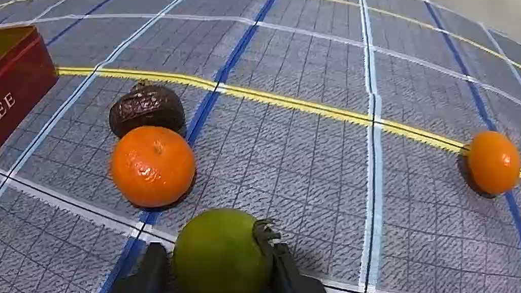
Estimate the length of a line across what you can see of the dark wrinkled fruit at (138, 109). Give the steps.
Physical size: about 3.8 cm
Opposite edges: (109, 110), (183, 108)
Size in pixels = sqrt((183 - 109)^2 + (110 - 108)^2) = 74 px
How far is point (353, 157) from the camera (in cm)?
15.9
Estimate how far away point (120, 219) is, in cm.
14.4
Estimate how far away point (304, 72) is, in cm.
20.9
